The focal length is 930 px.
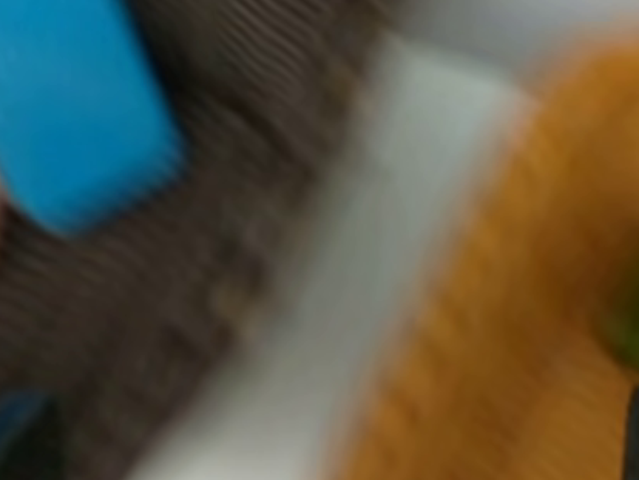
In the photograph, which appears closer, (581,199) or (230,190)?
(581,199)

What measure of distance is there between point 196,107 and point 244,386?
9.9 cm

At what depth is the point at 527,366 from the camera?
26.3 centimetres

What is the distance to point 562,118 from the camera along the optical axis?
0.254 metres

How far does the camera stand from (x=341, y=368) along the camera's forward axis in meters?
0.285

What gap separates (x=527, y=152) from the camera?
0.252 meters

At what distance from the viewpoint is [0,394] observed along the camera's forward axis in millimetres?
297

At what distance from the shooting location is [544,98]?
10.11 inches

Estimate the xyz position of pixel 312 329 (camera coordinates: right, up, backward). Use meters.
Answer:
(-0.002, -0.028, -0.289)

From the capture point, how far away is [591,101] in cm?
25.6

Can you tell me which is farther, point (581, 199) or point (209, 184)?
point (209, 184)

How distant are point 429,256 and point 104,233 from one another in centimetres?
10.8

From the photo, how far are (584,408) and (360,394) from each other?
64 millimetres

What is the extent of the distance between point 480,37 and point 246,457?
0.160 m

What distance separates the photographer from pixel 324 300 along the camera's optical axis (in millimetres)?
292

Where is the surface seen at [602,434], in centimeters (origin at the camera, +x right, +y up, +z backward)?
(8.0, -5.5, -26.7)

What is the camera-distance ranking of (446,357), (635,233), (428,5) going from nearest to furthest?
(446,357)
(635,233)
(428,5)

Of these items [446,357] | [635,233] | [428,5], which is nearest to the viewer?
[446,357]

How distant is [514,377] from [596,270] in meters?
0.044

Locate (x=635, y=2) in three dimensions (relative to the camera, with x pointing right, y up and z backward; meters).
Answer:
(0.092, 0.069, -0.271)

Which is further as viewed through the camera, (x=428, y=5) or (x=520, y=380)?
(x=428, y=5)

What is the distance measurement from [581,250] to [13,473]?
0.198 metres

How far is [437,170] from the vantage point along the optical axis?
30.4 centimetres
